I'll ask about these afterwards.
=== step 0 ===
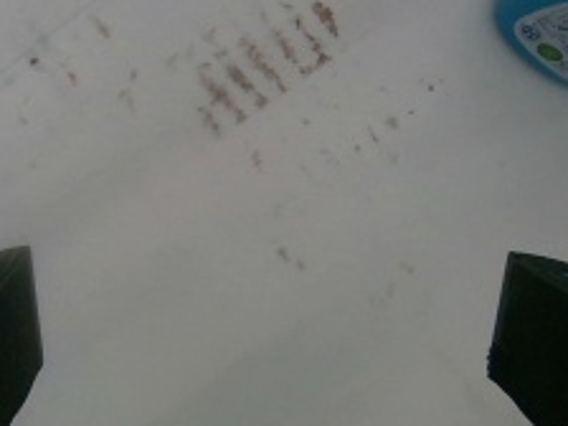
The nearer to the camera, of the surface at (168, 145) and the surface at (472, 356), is the surface at (168, 145).
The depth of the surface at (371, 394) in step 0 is 277 mm.
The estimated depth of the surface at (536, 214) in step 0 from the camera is 279 mm.
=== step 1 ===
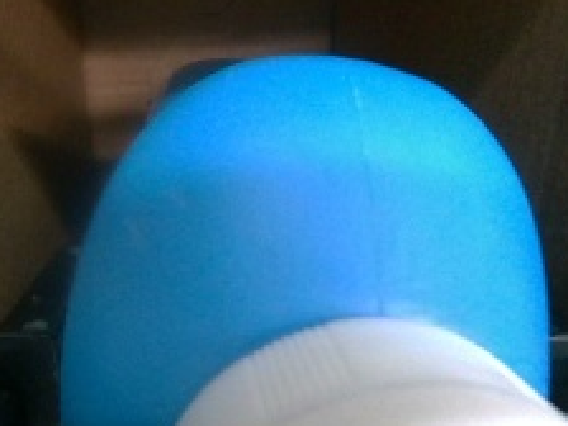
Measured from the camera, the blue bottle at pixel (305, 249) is 66 mm away.
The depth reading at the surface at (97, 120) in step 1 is 203 mm.
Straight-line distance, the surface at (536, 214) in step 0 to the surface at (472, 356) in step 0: 75 mm.
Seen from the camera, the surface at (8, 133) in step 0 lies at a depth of 225 mm.
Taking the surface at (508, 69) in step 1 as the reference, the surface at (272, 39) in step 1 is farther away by 101 mm.
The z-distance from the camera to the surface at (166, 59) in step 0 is 234 mm.
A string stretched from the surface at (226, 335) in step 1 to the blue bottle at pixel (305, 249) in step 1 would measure 14 mm.
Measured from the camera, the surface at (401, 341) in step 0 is 275 mm away.
